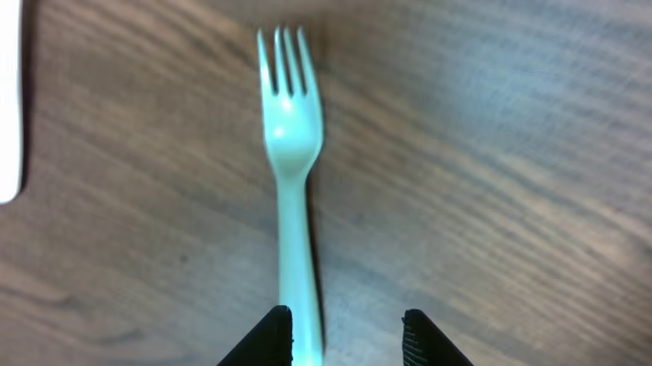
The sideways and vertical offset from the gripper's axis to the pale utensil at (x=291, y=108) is 0.023 m to the left and 0.041 m up.
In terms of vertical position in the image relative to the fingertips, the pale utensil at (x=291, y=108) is further up.
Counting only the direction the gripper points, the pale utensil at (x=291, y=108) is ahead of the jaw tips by 0.075 m.
